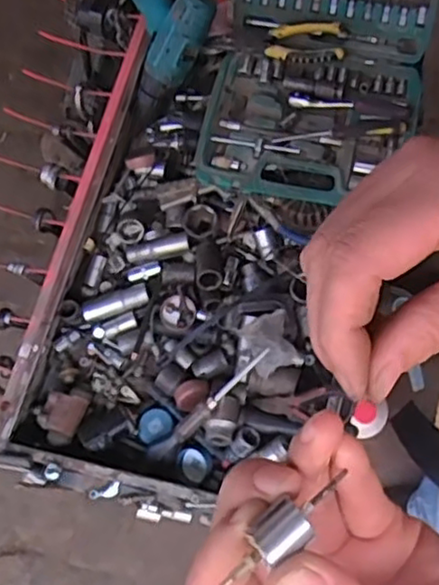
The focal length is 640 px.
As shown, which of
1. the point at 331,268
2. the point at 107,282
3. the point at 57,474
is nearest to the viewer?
the point at 331,268

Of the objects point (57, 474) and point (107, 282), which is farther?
point (107, 282)

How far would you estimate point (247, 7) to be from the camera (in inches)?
28.83

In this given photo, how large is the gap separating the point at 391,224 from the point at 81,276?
2.102ft

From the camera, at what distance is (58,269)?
77.5 cm

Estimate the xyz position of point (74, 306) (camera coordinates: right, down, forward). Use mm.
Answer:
(-159, 10, 773)

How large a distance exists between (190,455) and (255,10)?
518mm

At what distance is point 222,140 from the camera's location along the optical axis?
0.746 meters

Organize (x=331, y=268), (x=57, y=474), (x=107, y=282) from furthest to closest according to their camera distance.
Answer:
(x=107, y=282) → (x=57, y=474) → (x=331, y=268)

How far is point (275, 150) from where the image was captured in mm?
723

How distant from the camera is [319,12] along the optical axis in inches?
28.19

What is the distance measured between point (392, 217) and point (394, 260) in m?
0.013

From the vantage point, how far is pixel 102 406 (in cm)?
78.7

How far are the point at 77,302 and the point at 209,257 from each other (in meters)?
0.156

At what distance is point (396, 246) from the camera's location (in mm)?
190

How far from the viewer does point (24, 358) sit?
2.485 ft

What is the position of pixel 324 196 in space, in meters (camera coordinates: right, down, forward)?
(0.118, -0.109, 0.700)

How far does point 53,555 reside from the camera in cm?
143.2

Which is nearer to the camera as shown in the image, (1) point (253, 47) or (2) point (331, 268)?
(2) point (331, 268)

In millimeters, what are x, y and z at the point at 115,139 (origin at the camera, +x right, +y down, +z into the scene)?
(-122, -186, 774)

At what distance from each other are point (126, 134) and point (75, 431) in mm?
344

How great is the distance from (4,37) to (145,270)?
3.428 feet

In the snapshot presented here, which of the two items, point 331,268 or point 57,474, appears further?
point 57,474
